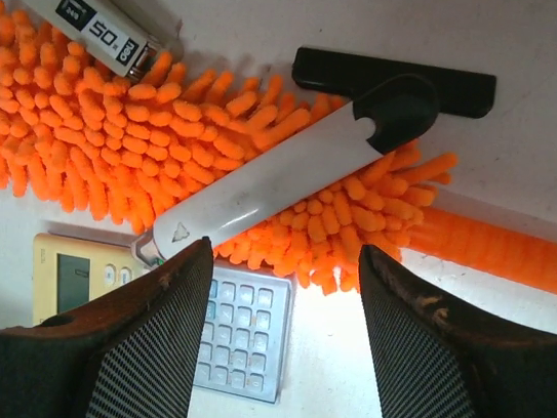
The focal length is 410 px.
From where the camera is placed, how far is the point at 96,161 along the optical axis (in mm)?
209

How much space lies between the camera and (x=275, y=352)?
0.228m

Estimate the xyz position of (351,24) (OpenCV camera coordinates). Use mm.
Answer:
(38, -96, 207)

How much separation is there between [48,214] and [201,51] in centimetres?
14.3

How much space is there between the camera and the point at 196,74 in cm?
22.7

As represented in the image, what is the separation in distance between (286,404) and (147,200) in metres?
0.148

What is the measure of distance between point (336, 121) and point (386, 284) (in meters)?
0.087

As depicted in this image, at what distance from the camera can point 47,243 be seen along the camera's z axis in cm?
24.9

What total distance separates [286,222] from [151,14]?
142mm

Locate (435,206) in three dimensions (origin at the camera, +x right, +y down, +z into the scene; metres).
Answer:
(0.083, -0.001, 0.212)

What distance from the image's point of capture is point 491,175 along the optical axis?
204 mm

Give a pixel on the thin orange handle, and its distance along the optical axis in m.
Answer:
[538,251], 0.185 m

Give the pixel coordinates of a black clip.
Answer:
[394,77]

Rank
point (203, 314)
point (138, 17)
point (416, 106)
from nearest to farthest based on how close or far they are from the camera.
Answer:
point (203, 314)
point (416, 106)
point (138, 17)

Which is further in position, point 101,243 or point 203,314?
point 101,243

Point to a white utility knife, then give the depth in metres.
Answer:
[271,174], 0.184 metres

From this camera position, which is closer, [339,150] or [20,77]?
[339,150]

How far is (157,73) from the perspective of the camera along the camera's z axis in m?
0.209

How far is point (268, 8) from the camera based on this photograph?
214 mm

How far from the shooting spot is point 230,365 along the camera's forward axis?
0.772ft
